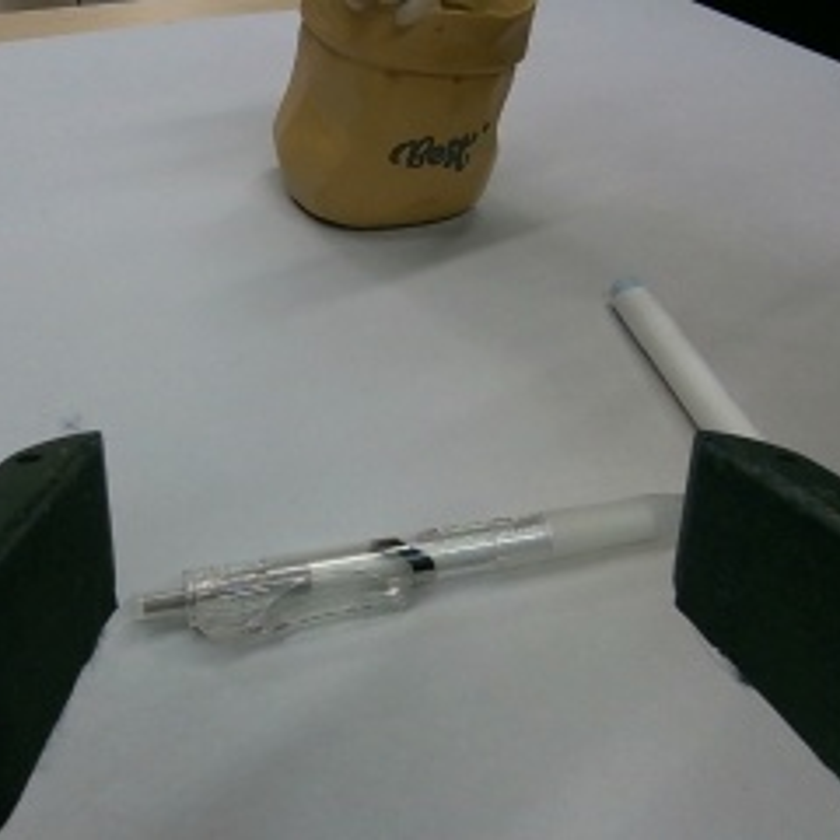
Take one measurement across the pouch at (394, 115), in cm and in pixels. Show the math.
Physical size ≈ 7.8 cm
Endpoints: (278, 115), (498, 115)
Size in the image = 498 − 278 = 220 px
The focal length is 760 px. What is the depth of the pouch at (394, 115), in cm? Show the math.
Distance = focal length × physical size / size in the image = 760 × 7.8 / 220 = 26.9 cm
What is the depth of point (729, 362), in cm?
25.5
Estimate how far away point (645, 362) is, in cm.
24.9
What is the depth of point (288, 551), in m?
0.179
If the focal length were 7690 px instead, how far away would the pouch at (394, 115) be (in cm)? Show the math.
Distance = focal length × physical size / size in the image = 7690 × 7.8 / 220 = 272.6 cm
